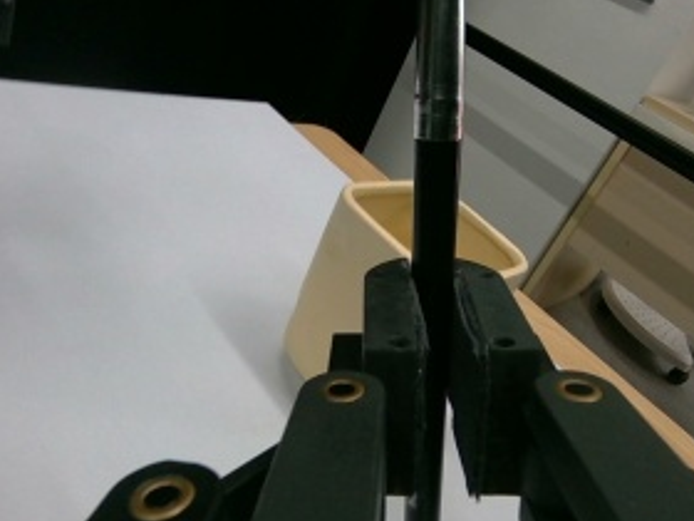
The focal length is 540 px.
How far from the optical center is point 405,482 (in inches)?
3.10

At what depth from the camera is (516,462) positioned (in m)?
0.08

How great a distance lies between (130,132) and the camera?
459mm

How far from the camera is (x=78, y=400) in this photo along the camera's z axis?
0.24 metres

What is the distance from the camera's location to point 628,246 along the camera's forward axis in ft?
4.34

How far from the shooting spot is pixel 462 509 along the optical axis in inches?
10.40

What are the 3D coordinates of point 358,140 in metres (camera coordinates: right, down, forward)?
(0.036, -0.352, 1.593)

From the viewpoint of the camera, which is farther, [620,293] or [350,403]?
[620,293]

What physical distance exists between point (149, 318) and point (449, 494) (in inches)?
7.24

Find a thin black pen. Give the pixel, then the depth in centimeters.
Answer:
(434,199), 9.3 centimeters

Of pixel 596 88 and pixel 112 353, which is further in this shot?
pixel 596 88

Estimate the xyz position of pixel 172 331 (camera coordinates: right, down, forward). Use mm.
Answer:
(-93, 38, 296)

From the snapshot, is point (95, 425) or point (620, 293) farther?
point (620, 293)

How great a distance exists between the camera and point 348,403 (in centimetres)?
6.7

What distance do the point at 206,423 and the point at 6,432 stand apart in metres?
0.08

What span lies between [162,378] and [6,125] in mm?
254

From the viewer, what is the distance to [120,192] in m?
0.38

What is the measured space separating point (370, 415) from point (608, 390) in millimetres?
31
